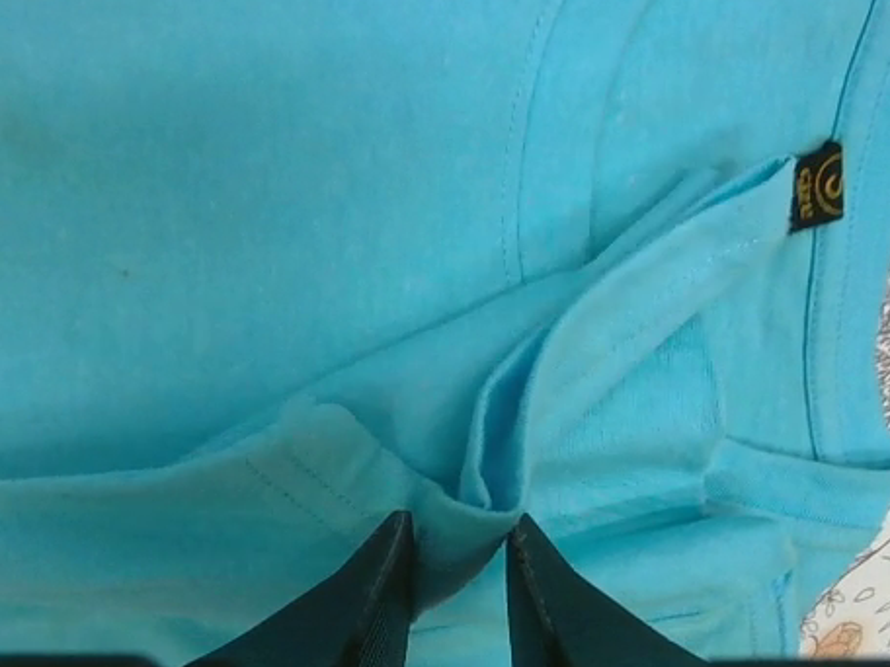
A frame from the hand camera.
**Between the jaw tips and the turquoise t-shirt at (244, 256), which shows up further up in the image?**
the turquoise t-shirt at (244, 256)

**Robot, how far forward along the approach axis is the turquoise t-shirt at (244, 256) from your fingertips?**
3.9 cm

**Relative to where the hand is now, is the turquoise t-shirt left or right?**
left

